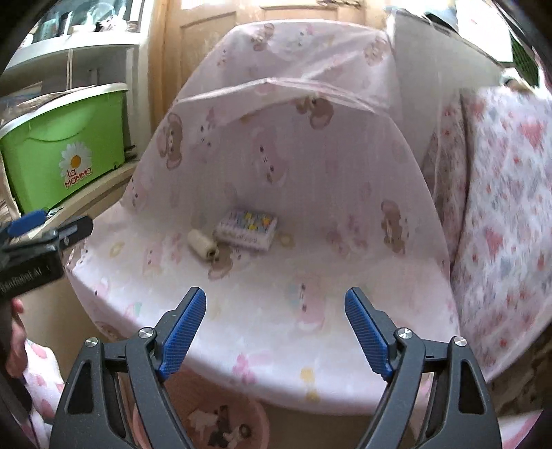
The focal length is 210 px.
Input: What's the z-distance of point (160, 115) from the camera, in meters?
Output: Roughly 0.638 m from the viewpoint.
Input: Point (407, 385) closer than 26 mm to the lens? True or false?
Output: false
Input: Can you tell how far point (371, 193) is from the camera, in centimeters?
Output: Close to 28.2 cm.
